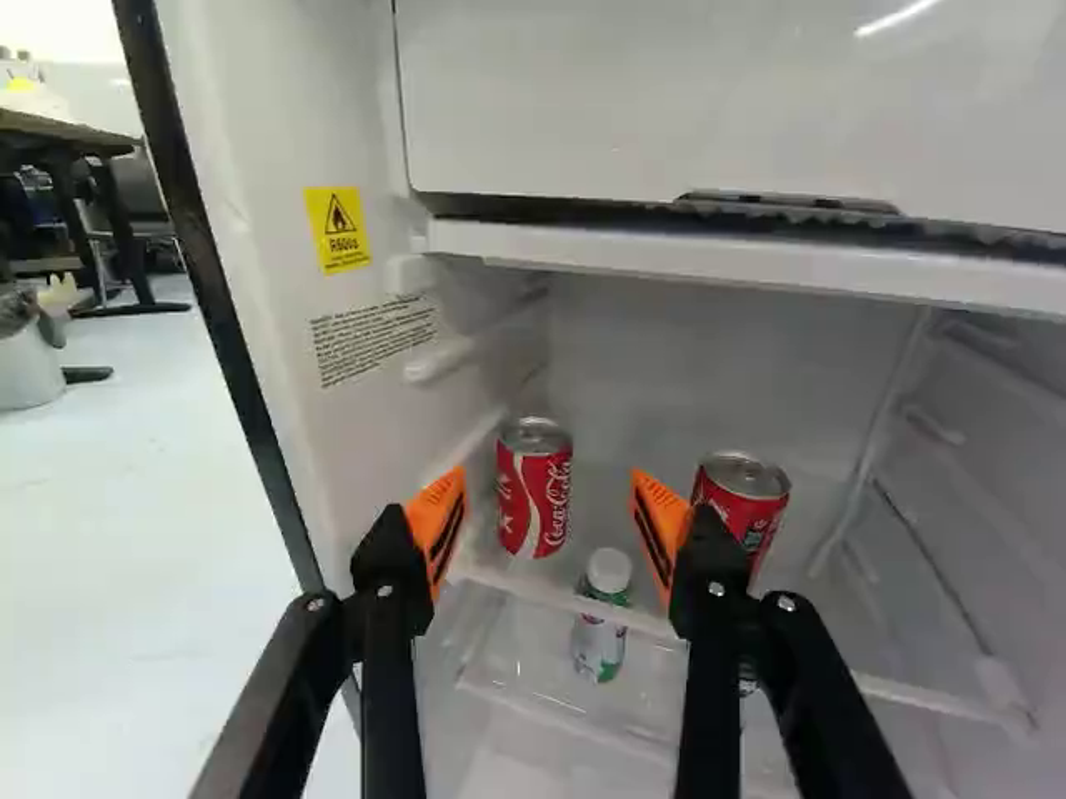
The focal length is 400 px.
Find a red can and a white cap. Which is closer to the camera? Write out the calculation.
Red can: pixel (533, 491), depth ≈ 28.9 cm
White cap: pixel (610, 571), depth ≈ 35.5 cm
Compare the depths: 28.9 < 35.5
Closer: red can
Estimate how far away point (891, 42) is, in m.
0.124
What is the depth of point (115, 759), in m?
0.470
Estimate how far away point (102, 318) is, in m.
2.204
